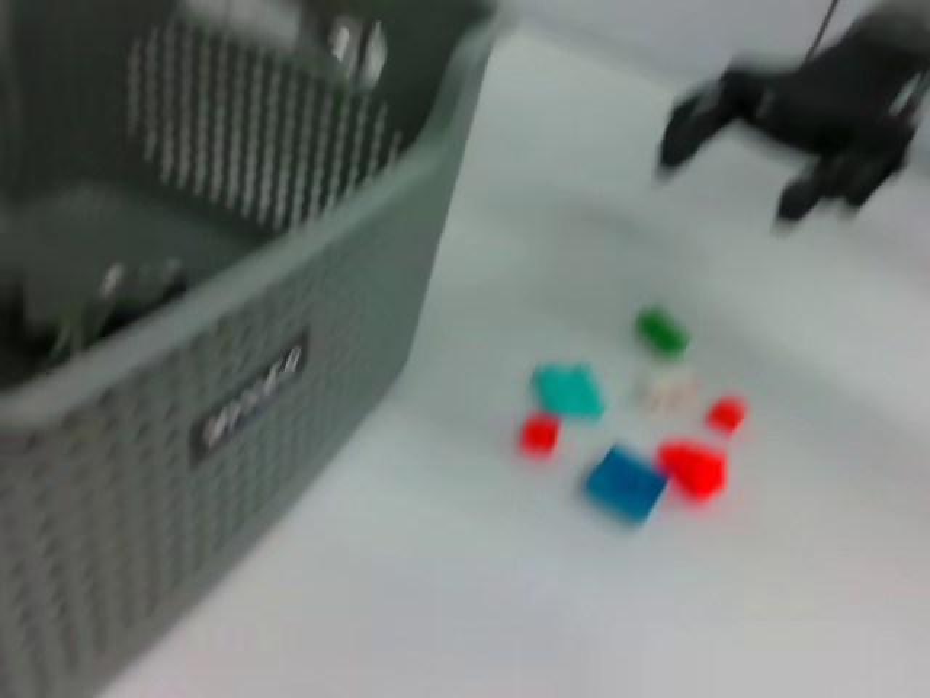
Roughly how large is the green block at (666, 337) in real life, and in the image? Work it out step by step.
True size ≈ 3.5 cm
Edge pixels: (641, 311), (682, 353)
Size in pixels = √((682 - 641)² + (353 - 311)²) = 59 px
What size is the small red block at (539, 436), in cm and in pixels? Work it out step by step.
True size ≈ 2.1 cm
Edge pixels: (535, 455), (544, 414)
Size in pixels = √((544 - 535)² + (455 - 414)²) = 42 px
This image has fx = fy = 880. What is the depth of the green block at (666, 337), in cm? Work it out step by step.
Distance from the camera = focal length × true size / size in pixels = 880 × 3.5 / 59 = 52.2 cm
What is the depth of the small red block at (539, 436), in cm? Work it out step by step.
Distance from the camera = focal length × true size / size in pixels = 880 × 2.1 / 42 = 44.0 cm
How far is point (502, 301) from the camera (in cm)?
52.6
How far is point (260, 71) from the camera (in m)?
0.437
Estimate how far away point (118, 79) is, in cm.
46.1
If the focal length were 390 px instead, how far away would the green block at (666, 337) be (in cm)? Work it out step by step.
Distance from the camera = focal length × true size / size in pixels = 390 × 3.5 / 59 = 23.1 cm
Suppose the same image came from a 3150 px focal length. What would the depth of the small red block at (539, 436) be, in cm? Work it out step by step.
Distance from the camera = focal length × true size / size in pixels = 3150 × 2.1 / 42 = 157.5 cm
